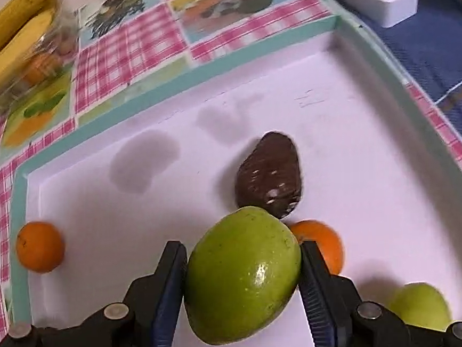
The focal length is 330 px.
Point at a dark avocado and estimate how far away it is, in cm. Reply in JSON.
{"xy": [268, 174], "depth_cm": 17.0}
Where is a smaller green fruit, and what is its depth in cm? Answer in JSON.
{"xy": [421, 306], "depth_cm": 11.8}
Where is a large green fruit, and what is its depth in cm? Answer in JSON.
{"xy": [243, 269], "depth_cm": 9.4}
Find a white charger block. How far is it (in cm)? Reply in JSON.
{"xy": [387, 4], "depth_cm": 22.3}
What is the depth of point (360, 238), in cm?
17.1
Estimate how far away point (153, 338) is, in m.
0.070
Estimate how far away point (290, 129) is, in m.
0.213
